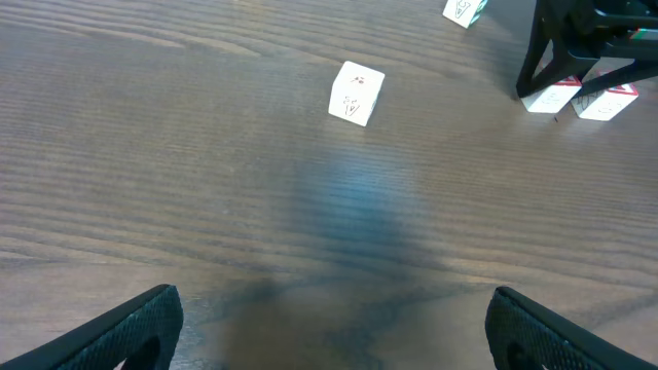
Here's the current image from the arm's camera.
how to center the jaws on the large pale cube at x=597, y=107? left or right, up or down, how much
A rough figure will do. Say it as you would aloud.
Answer:
twenty-three centimetres right; one centimetre up
From the tips of the fingers, how far forward along the approach axis is the large pale cube at x=597, y=107? A rough figure will do. Say it as you would aloud.
Answer:
twenty-one centimetres
